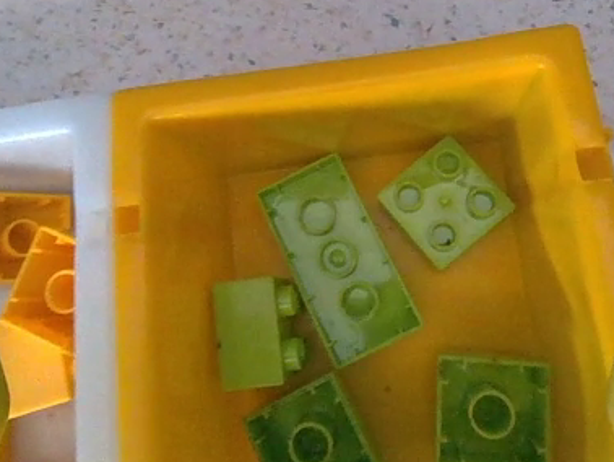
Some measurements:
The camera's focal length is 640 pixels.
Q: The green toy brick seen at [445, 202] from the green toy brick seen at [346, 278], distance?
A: 0.040 m
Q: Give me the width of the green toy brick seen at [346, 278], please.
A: 0.030 m
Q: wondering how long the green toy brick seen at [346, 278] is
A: 0.062 m
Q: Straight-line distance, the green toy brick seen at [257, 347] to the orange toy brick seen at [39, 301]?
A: 0.069 m
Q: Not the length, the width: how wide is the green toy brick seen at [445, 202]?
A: 0.031 m
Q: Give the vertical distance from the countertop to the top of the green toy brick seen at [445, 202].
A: 0.023 m
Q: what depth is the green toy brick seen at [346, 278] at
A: 0.204 m
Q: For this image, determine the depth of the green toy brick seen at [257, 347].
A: 0.189 m
